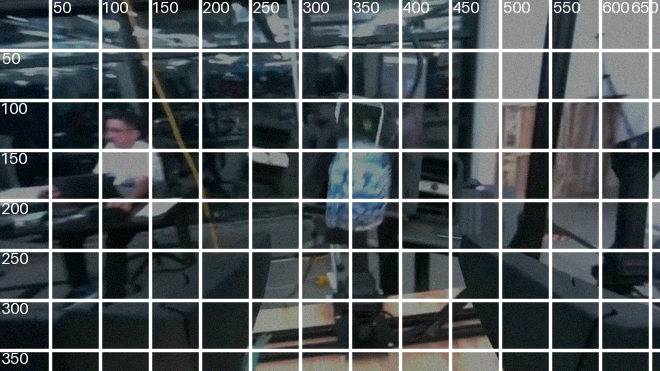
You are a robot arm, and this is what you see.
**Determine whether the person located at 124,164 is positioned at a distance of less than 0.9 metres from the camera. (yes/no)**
no

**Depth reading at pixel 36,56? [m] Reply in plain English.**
It's roughly 2.95 metres from the lens.

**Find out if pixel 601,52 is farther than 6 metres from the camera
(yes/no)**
no

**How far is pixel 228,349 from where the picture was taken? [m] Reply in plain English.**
The camera is 0.08 metres from pixel 228,349.

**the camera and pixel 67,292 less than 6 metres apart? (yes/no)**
yes

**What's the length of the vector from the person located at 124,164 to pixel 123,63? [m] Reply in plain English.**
1.53 metres or so.

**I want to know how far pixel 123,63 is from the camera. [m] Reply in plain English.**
About 3.10 metres.

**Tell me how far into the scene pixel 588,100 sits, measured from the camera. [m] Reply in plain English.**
The depth is 3.51 metres.

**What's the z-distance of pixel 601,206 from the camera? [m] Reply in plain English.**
Close to 3.59 metres.

